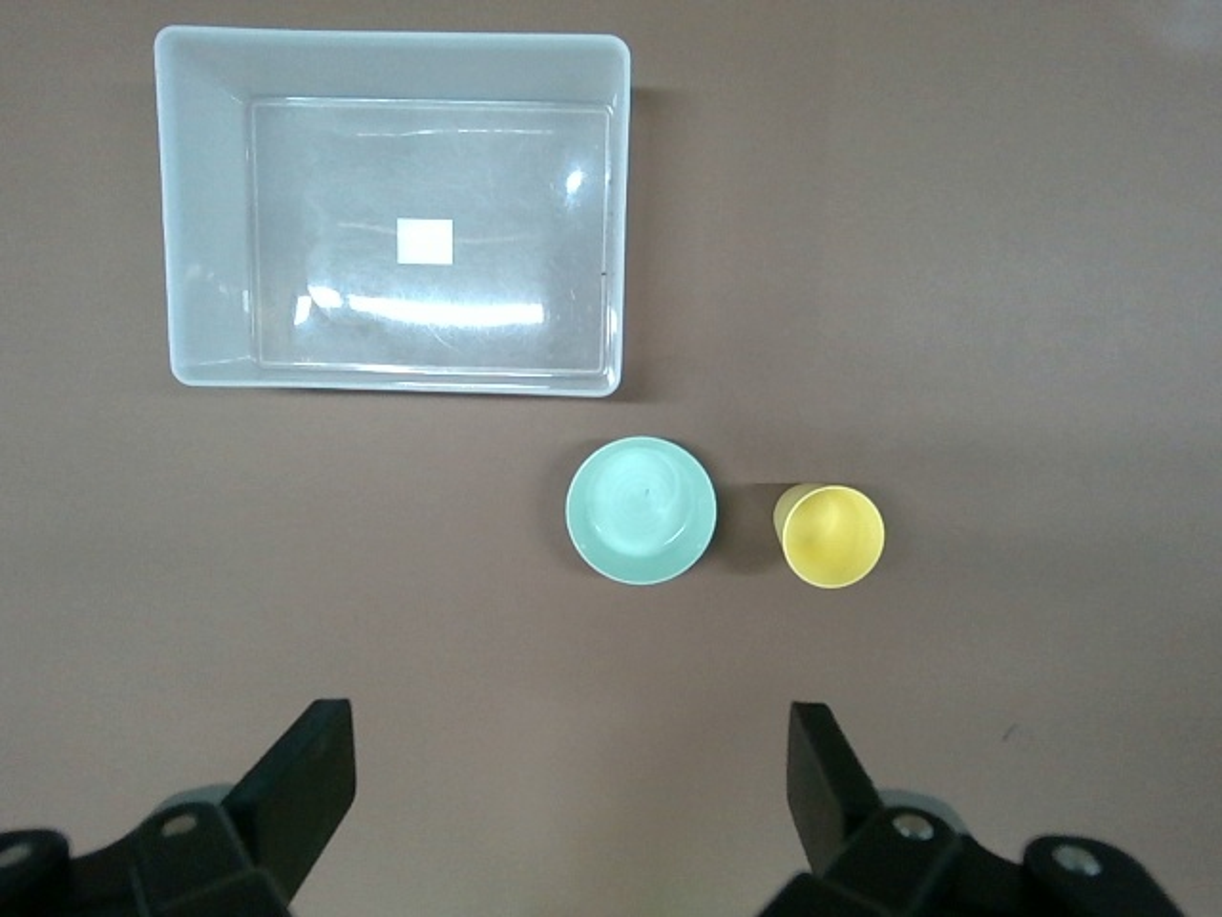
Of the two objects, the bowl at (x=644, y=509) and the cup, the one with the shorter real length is the cup.
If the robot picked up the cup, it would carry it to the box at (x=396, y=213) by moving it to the left in the frame.
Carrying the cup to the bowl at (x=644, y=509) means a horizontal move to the left in the frame.
